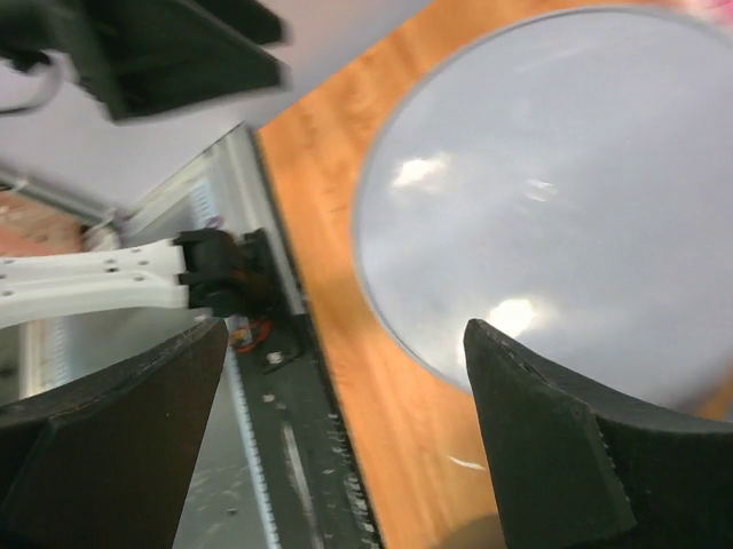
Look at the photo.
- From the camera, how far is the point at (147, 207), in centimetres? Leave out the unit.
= 78.0
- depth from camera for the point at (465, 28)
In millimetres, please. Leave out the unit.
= 573
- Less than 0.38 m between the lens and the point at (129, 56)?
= Yep.
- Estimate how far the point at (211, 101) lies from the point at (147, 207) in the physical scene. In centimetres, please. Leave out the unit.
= 63.6
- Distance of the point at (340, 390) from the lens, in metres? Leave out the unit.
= 0.517
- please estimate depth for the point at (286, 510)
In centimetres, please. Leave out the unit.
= 50.4
